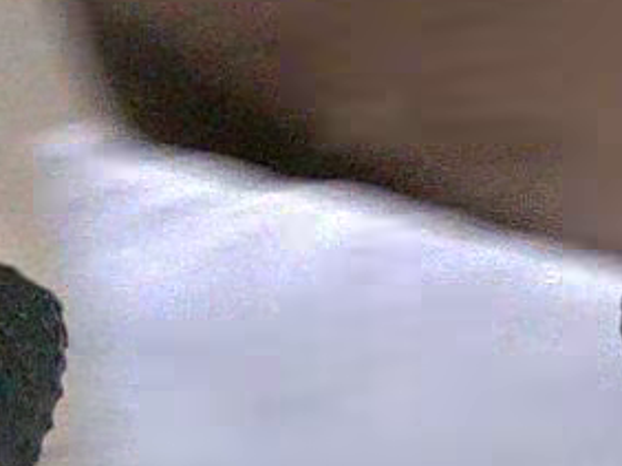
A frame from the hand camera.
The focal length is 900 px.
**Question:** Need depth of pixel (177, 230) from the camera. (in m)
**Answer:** 0.289 meters

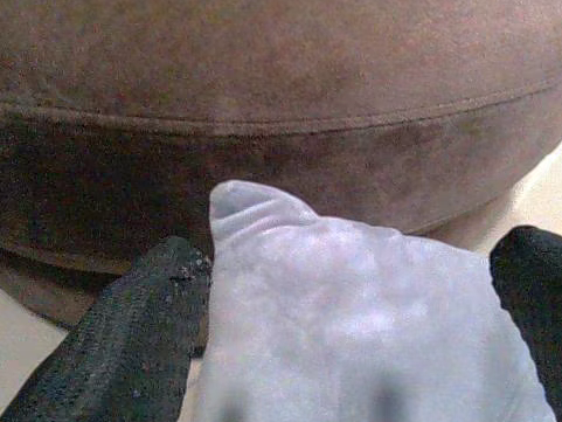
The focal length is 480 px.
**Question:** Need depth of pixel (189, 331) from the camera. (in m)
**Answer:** 0.092 meters

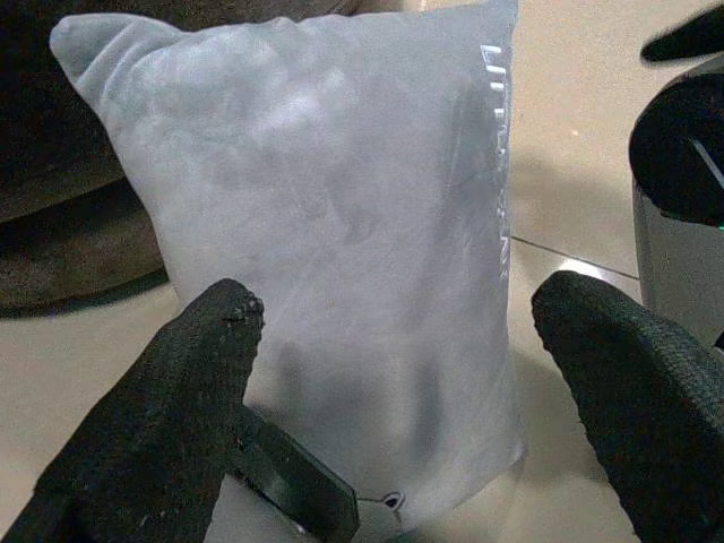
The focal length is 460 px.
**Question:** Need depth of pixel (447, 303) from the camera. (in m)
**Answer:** 0.273 meters

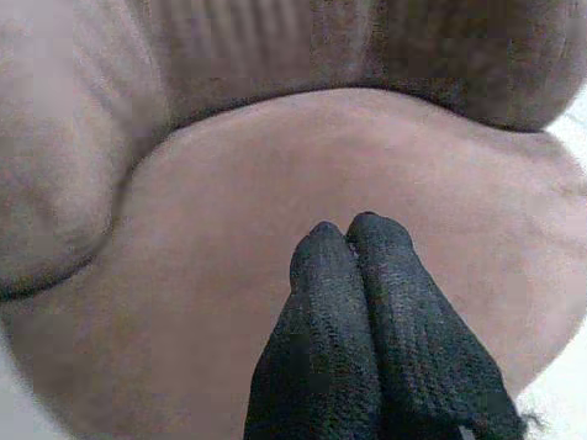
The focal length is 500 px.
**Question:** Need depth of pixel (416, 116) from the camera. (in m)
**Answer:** 0.753 meters

